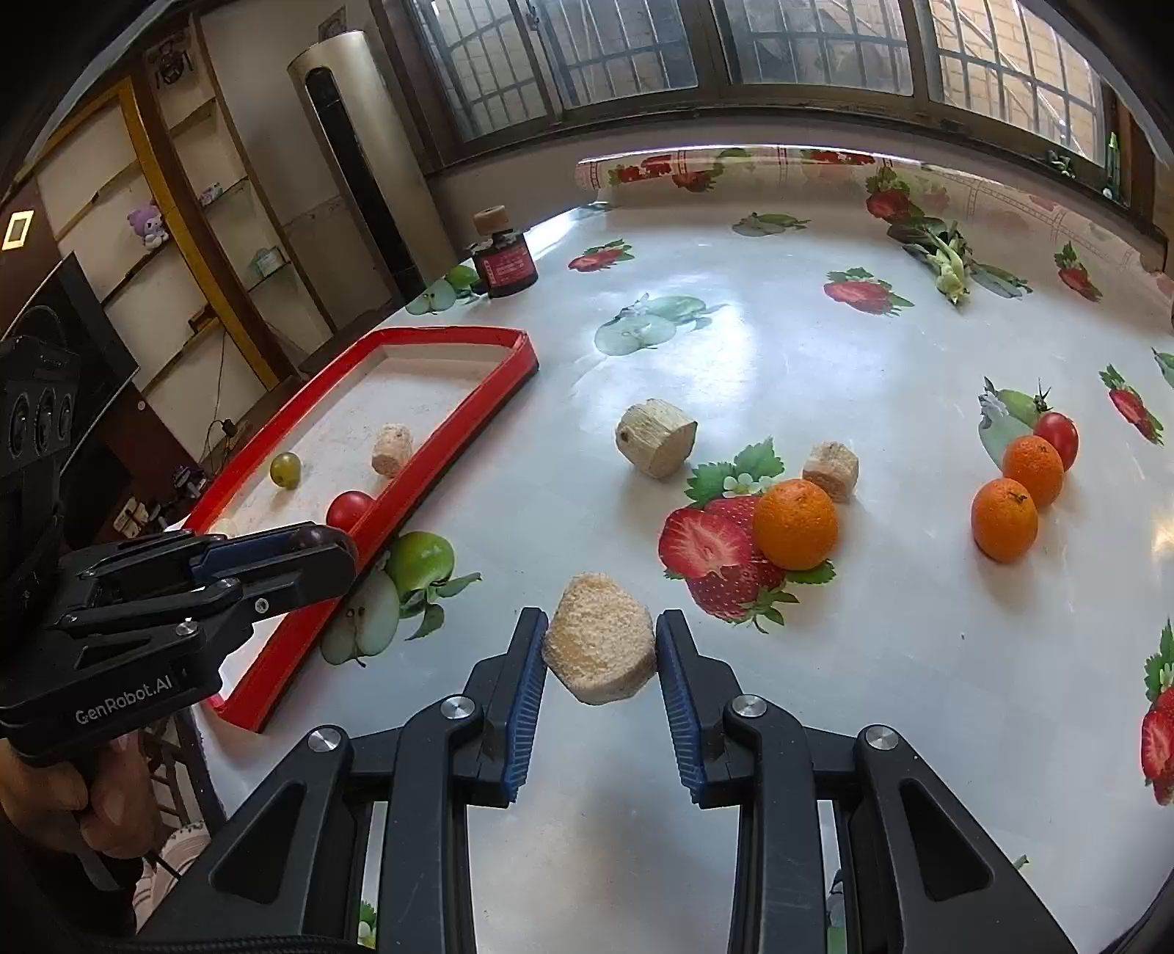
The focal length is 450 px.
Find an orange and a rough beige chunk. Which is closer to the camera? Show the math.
Orange: at (797, 528), depth ≈ 15.3 cm
Rough beige chunk: at (596, 643), depth ≈ 10.3 cm
Comparison: 10.3 < 15.3
Answer: rough beige chunk
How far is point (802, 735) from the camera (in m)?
0.068
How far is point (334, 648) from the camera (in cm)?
19.6
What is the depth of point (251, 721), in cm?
15.8
